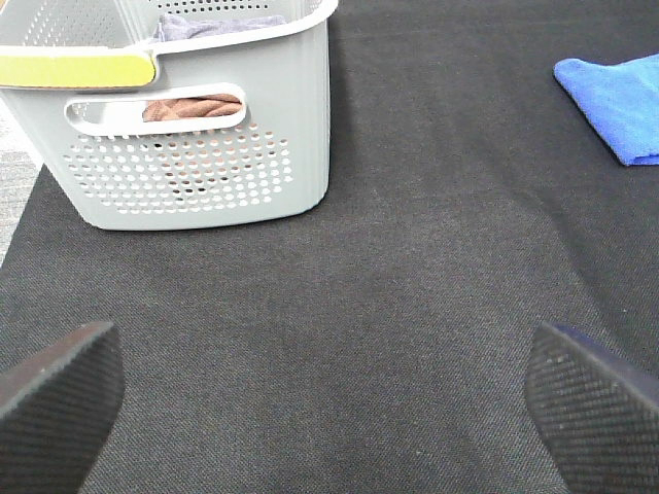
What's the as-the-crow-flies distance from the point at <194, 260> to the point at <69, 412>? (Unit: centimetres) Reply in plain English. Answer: Just about 34.8 centimetres.
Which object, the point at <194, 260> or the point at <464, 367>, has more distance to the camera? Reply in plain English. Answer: The point at <194, 260>, by depth.
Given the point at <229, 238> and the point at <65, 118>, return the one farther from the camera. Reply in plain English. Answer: The point at <229, 238>, by depth.
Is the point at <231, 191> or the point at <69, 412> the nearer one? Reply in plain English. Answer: It's the point at <69, 412>.
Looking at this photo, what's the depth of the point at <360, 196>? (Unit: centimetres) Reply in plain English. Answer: Maybe 47.7 centimetres.
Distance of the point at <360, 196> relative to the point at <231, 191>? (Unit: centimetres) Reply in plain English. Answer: Best guess: 12.5 centimetres.
